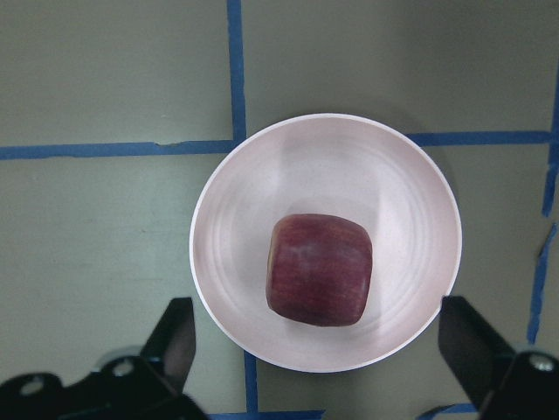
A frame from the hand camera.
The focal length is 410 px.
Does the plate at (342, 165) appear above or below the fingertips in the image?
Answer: Above.
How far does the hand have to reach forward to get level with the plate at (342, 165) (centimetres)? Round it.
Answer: Approx. 15 cm.
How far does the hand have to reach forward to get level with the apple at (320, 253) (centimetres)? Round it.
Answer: Approx. 9 cm.
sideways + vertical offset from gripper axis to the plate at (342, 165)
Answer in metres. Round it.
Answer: 0.03 m right; 0.04 m up.
